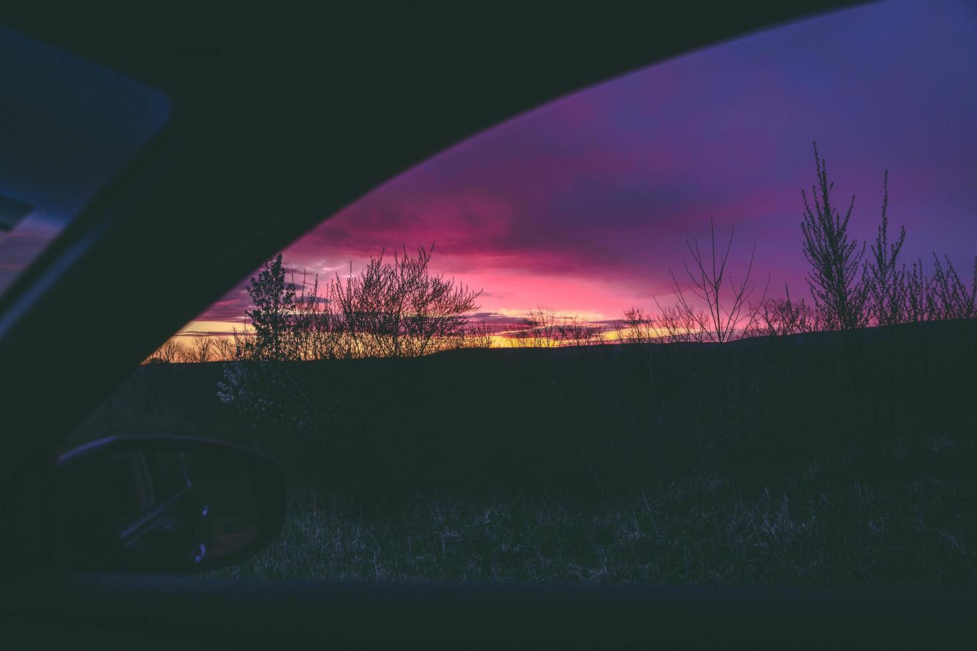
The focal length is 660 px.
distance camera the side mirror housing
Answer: About 615 mm
